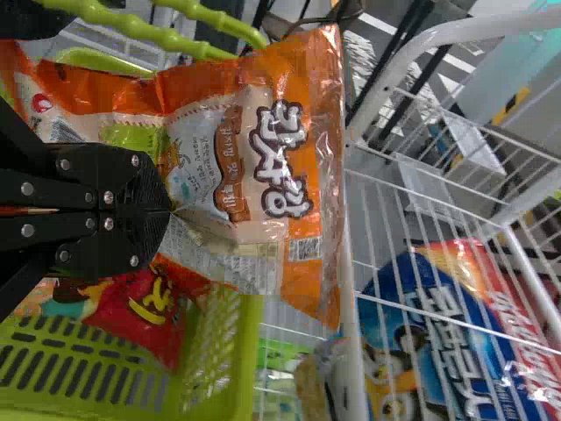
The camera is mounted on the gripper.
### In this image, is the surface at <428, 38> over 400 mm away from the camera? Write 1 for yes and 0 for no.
0

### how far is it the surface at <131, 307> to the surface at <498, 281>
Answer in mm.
385 mm

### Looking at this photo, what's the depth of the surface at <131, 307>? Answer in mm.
319 mm

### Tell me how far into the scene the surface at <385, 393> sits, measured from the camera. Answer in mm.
369 mm

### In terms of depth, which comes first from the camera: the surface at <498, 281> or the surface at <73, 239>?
The surface at <73, 239>

